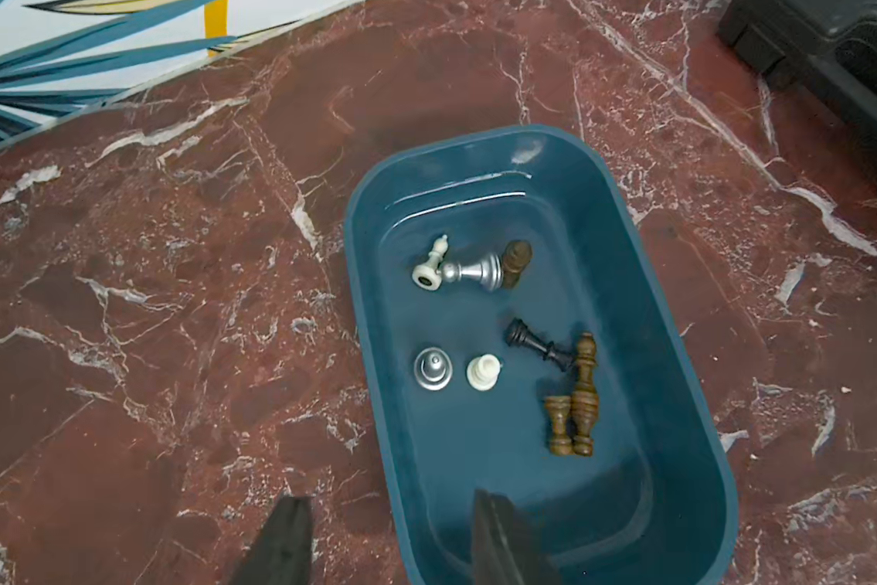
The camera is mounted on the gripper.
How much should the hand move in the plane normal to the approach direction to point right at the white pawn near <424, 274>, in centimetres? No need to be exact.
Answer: The gripper should go 2 centimetres right and 10 centimetres down.
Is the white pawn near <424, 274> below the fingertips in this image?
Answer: No.
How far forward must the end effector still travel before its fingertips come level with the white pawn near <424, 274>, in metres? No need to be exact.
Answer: It's 0.23 metres.
